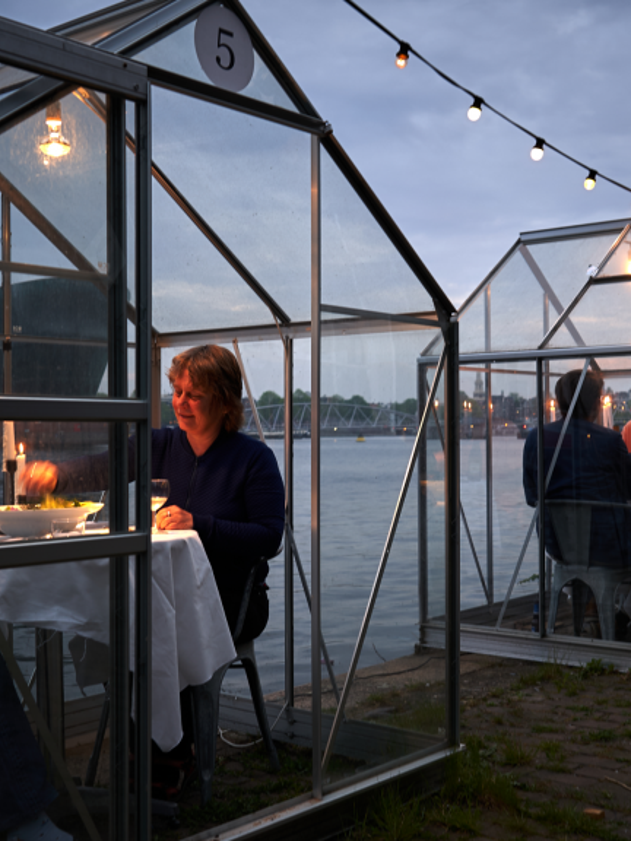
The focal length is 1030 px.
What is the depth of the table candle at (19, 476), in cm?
270.3
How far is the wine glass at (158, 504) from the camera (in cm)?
366.8
